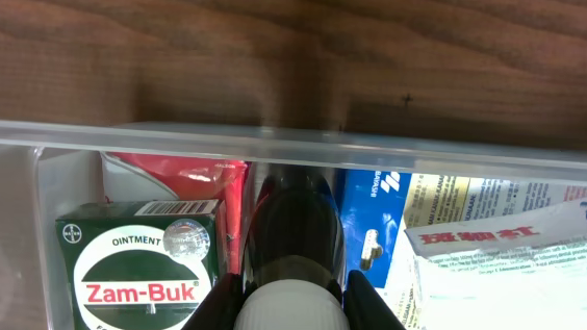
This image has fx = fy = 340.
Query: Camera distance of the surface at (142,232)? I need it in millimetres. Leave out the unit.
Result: 127
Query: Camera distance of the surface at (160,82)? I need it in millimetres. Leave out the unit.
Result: 178
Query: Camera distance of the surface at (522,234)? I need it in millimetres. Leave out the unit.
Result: 143
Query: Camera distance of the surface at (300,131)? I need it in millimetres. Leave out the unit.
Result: 183
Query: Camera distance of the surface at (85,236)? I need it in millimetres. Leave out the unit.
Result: 128
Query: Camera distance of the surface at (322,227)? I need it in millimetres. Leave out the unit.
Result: 105
